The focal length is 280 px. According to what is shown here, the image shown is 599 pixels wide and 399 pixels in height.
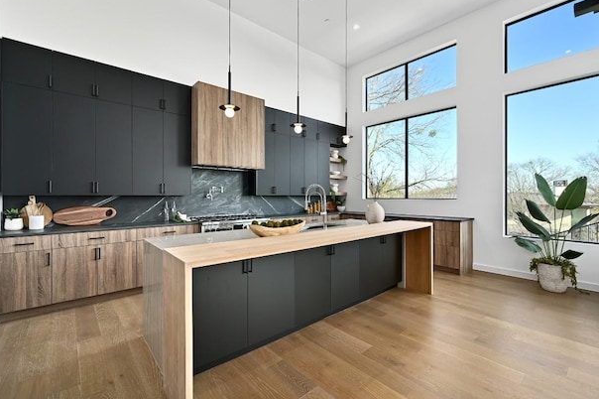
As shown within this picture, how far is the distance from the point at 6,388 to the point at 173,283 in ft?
4.23

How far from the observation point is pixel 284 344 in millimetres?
2240

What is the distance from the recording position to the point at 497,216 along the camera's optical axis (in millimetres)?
4325

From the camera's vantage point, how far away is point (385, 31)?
510cm

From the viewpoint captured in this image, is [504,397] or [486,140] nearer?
[504,397]

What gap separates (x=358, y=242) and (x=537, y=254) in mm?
2922

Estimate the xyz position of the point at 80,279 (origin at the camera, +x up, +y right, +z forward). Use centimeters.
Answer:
(-85, -233, 299)

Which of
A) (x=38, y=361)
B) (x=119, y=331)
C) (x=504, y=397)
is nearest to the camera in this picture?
(x=504, y=397)

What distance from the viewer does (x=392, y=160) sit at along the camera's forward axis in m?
5.84

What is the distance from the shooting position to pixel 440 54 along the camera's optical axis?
16.7 ft

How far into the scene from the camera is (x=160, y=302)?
1.81 meters

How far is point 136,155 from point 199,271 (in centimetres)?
255

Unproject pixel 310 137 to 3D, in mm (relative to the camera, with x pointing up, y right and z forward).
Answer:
(1258, 229, 5692)

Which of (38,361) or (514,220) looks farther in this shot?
(514,220)

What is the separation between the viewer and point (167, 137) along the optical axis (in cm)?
385

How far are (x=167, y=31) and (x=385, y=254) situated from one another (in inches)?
169

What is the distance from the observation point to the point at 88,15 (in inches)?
134

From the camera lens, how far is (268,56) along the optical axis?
5238mm

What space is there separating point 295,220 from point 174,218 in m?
2.28

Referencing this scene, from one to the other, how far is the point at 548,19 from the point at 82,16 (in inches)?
241

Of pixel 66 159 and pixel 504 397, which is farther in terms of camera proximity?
pixel 66 159

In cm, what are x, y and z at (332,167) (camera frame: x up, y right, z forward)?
(76, 78, 659)

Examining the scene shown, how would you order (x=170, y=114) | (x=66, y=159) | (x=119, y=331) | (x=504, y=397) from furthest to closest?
(x=170, y=114) → (x=66, y=159) → (x=119, y=331) → (x=504, y=397)
